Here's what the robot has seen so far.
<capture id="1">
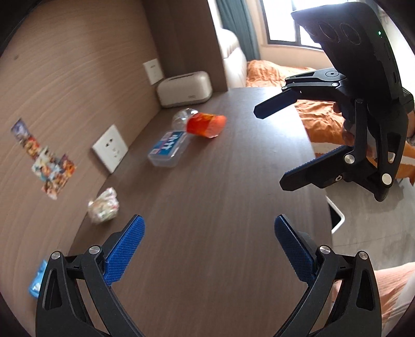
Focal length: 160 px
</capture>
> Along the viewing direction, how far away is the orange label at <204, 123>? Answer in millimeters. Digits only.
299
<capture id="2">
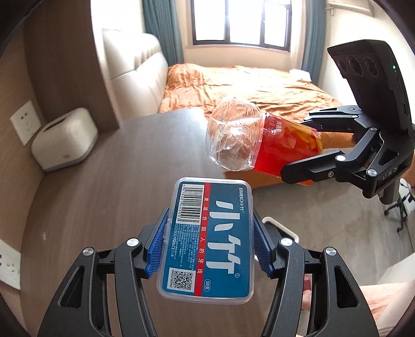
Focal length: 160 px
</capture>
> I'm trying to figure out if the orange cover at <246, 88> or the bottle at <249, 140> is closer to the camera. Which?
bottle
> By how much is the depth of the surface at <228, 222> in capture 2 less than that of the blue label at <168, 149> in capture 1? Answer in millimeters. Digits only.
193
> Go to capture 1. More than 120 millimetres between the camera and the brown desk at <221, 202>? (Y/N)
Y
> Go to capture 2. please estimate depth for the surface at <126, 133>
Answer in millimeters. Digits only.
312
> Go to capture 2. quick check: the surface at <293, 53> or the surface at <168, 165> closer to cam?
surface at <168, 165>
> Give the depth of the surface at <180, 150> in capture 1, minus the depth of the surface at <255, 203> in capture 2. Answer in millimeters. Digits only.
-753
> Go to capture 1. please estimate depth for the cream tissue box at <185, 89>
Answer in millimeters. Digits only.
439
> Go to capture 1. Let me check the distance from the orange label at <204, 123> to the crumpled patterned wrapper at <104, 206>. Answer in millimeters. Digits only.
234
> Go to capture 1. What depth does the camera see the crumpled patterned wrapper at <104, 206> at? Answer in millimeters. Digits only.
216
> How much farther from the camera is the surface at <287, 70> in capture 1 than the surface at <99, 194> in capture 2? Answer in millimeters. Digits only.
1259
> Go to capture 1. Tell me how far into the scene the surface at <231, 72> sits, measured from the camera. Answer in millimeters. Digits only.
723
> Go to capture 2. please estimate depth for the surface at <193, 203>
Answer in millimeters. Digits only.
99
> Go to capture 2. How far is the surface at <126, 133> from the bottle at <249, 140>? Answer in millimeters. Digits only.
295
